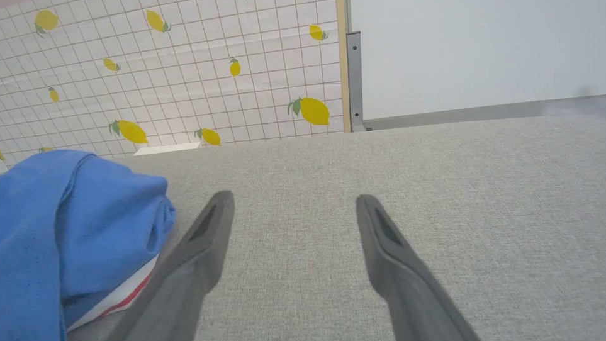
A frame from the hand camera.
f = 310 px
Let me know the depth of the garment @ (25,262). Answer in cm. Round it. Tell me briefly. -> The garment @ (25,262) lies at roughly 17 cm from the camera.
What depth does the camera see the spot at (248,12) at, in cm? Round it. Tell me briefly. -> In camera coordinates, the spot at (248,12) has a depth of 77 cm.
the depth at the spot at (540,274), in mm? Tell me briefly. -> From where the picture was taken, the spot at (540,274) is about 205 mm away.
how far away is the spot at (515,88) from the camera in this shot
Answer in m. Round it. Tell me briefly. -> The z-distance from the camera to the spot at (515,88) is 1.04 m.
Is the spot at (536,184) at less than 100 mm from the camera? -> No.
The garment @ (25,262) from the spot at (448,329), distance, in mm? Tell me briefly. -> The distance from the garment @ (25,262) to the spot at (448,329) is 220 mm.
